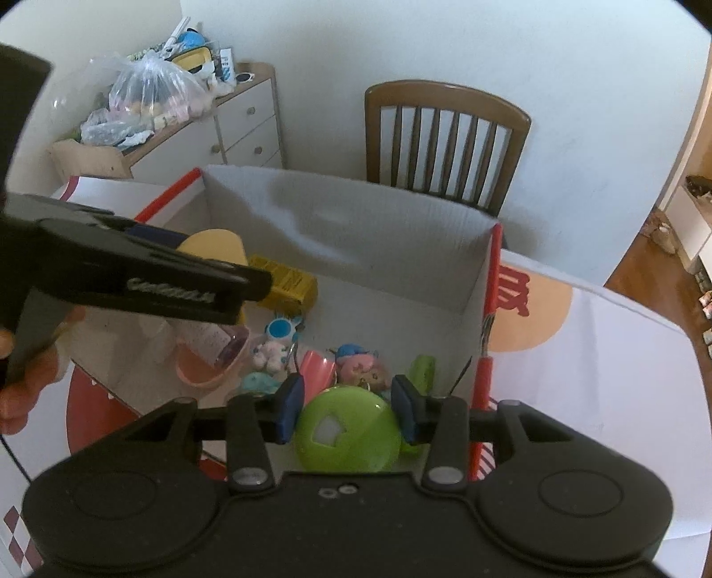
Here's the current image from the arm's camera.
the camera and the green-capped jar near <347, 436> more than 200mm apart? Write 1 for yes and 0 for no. 0
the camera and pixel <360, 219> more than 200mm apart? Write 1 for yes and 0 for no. 1
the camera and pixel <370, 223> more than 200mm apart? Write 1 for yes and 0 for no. 1
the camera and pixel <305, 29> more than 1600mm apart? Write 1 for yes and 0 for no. 0
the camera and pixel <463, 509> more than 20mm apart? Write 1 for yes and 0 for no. 1
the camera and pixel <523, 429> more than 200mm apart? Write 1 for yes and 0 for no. 0
